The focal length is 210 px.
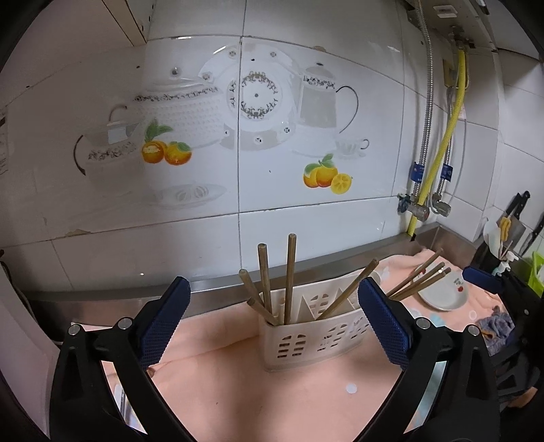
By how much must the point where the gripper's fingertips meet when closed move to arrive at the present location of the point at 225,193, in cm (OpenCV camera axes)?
(-6.5, -7.0, 14.6)

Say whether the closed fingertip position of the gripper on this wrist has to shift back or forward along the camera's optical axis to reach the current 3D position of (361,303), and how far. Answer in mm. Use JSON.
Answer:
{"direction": "back", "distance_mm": 27}

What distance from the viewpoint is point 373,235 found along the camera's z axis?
43.5 cm

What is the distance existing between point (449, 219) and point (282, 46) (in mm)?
680

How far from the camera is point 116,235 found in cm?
23.6

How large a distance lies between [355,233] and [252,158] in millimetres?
263

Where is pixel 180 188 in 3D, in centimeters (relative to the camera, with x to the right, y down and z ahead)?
(-12.0, -4.0, 25.1)

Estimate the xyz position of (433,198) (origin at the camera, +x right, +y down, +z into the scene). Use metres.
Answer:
(0.432, -0.058, 0.445)

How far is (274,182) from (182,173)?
0.419 ft

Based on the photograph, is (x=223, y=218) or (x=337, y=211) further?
(x=337, y=211)

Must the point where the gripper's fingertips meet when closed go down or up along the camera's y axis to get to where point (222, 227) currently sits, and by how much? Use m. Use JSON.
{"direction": "up", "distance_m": 0.023}

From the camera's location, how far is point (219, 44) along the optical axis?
18.6cm

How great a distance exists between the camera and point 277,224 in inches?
12.94

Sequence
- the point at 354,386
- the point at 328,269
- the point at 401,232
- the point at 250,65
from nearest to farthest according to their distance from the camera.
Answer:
the point at 250,65 < the point at 354,386 < the point at 328,269 < the point at 401,232

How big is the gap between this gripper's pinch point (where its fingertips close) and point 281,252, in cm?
22.6

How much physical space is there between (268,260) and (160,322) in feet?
0.92

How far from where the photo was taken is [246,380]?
0.26 m

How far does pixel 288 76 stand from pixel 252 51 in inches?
2.38

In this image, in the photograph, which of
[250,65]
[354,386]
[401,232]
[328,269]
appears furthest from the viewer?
[401,232]

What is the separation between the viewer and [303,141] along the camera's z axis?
0.28 meters

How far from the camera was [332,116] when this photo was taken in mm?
283

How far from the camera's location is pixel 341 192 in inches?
13.75

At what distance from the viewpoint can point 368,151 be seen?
1.098 ft

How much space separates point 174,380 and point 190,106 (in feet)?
1.30

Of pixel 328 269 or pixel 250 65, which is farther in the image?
pixel 328 269

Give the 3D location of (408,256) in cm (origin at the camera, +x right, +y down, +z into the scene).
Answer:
(36.4, 10.0, 47.4)

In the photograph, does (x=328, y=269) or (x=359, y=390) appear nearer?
(x=359, y=390)
